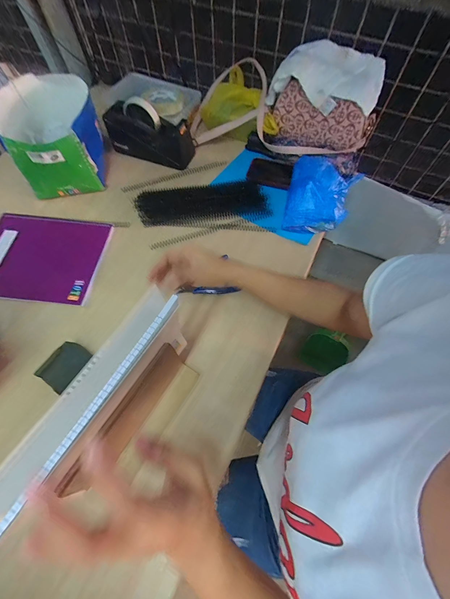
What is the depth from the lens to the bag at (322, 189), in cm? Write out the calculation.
Opposite edges: (291, 176), (362, 176)
Real size across the view ≈ 15.9 cm
Size in the image = 362 - 291 = 71 px
Focal length ≈ 270 px
Depth = focal length * real size / size in the image = 270 * 15.9 / 71 = 60.5 cm
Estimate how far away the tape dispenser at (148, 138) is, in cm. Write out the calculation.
Opposite edges: (104, 112), (193, 157)
Real size across the view ≈ 25.0 cm
Size in the image = sqrt((193 - 104)^2 + (157 - 112)^2) = 100 px
Depth = focal length * real size / size in the image = 270 * 25.0 / 100 = 67.5 cm
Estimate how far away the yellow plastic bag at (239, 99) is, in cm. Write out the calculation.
Opposite edges: (227, 78), (276, 134)
Real size across the view ≈ 19.9 cm
Size in the image = sqrt((276 - 227)^2 + (134 - 78)^2) = 74 px
Depth = focal length * real size / size in the image = 270 * 19.9 / 74 = 72.6 cm
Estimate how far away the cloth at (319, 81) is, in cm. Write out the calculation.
Opposite edges: (272, 78), (384, 78)
Real size across the view ≈ 24.9 cm
Size in the image = 384 - 272 = 112 px
Depth = focal length * real size / size in the image = 270 * 24.9 / 112 = 60.0 cm
